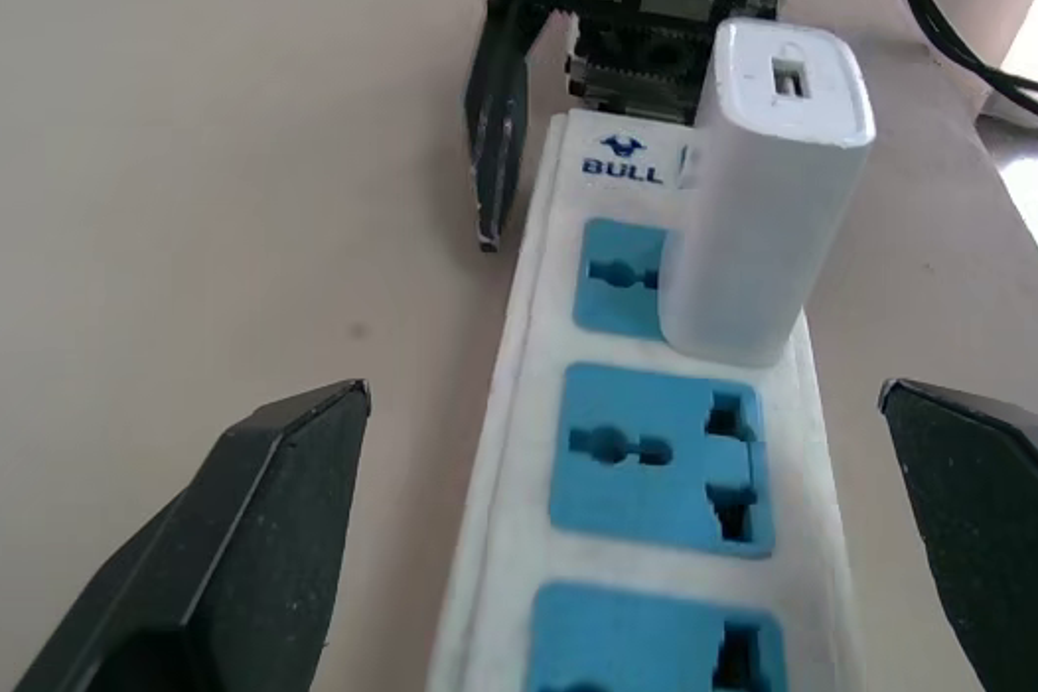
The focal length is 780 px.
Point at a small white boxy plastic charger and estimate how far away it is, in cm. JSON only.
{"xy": [784, 125], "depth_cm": 11.3}
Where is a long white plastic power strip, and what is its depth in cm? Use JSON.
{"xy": [514, 553], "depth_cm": 11.4}
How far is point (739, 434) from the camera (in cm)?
13.4
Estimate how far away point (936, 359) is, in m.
0.20
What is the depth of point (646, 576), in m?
0.11
